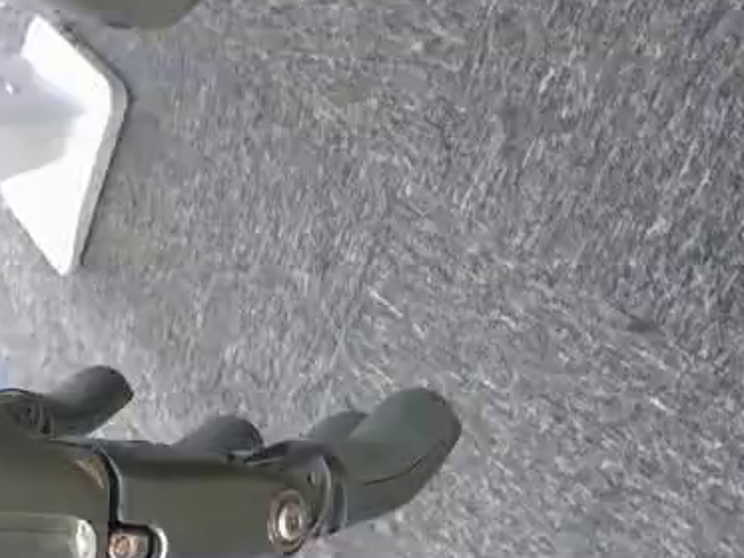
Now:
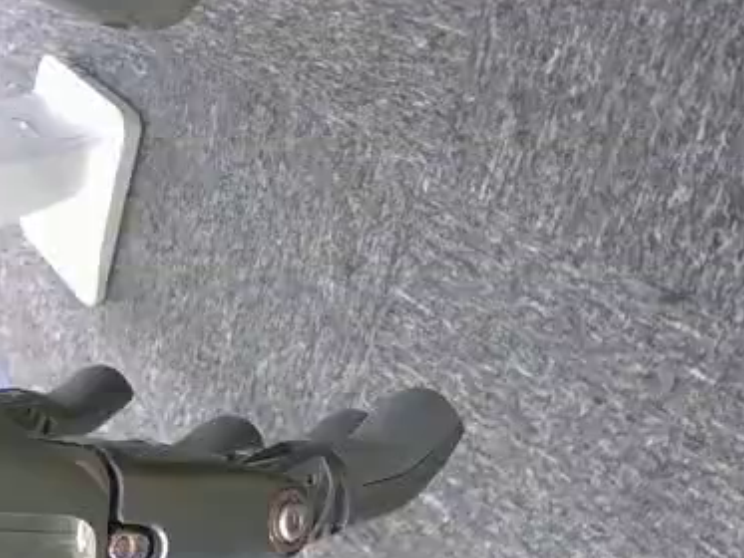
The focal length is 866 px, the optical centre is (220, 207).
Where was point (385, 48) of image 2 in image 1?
[381, 48]
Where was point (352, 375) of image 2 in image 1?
[319, 369]
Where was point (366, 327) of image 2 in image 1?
[337, 324]
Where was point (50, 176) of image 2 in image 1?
[32, 142]
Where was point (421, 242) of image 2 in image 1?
[399, 245]
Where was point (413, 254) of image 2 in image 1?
[391, 256]
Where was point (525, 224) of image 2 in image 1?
[504, 238]
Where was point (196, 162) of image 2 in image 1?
[181, 141]
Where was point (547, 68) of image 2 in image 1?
[540, 86]
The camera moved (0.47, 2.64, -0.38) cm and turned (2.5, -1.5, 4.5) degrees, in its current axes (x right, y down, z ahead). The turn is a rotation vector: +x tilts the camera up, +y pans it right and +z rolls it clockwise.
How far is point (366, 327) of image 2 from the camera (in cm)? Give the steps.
Match in image 1: (337, 324)
Lens distortion: small
With the camera's turn undone = (337, 324) rotated by (-2.5, 1.5, -4.5) degrees = (371, 353)
Disparity in y = 353 - 327 = 26 px
Pixels from centre = 353 - 207 = 146 px
Depth = (focal length × move down - pixels from centre × move ahead) / disparity = (866 × 2.64 - 146 × (-0.38)) / 26 = (2286.24 - (-55.48)) / 26 = 2341.72 / 26 = 90.1 cm
